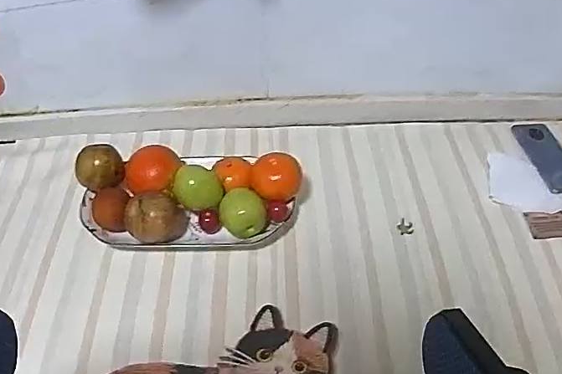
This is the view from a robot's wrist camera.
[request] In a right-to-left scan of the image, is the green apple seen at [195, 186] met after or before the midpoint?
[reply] after
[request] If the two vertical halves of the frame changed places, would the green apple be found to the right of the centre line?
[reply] yes
